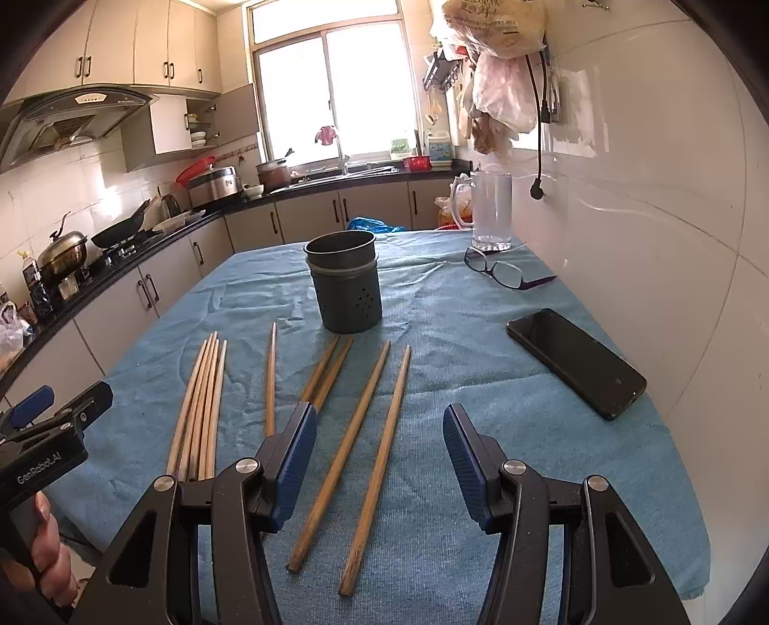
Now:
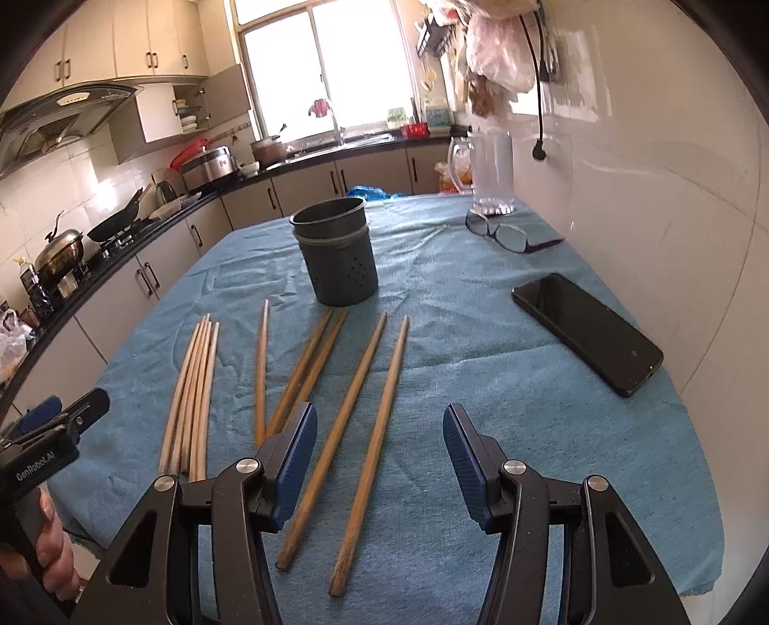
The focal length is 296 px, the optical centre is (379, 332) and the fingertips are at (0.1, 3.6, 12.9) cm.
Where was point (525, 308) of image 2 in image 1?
[518, 341]
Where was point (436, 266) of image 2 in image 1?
[436, 300]
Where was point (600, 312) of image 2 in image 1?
[588, 344]
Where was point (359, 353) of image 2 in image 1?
[364, 378]
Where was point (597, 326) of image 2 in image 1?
[584, 357]
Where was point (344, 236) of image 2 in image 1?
[355, 268]
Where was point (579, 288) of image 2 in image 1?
[570, 322]
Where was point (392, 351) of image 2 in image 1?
[396, 377]
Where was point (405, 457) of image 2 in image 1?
[409, 472]
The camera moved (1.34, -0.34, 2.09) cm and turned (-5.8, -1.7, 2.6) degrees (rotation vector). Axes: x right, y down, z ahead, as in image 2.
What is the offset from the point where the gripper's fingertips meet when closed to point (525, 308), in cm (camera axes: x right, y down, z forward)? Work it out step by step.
Match in image 1: (518, 341)
Lens distortion: small
With the camera's turn undone = (518, 341) rotated by (5.8, 1.7, -2.6) degrees = (529, 304)
Shift in x = 529 - 525 = 4 px, too small to triangulate
Estimated depth ≈ 26.4 cm
Right of the camera ≈ 14.3 cm
Down from the camera ≈ -2.3 cm
From the fingertips = (right, down, depth) - fingertips = (14.3, -2.3, 26.4) - (0.1, 3.6, 12.9) = (14.2, -5.9, 13.5) cm
Between the fingers? no
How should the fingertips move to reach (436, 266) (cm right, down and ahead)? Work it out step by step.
Match in image 1: (436, 300)
Lens distortion: small
With the camera's turn undone = (436, 300) rotated by (5.8, 1.7, -2.6) degrees = (444, 266)
Shift in x = 444 - 436 = 8 px, too small to triangulate
Estimated depth ≈ 35.2 cm
Right of the camera ≈ 7.0 cm
Down from the camera ≈ -8.0 cm
From the fingertips = (right, down, depth) - fingertips = (7.0, -8.0, 35.2) - (0.1, 3.6, 12.9) = (6.9, -11.6, 22.3) cm
Between the fingers? no
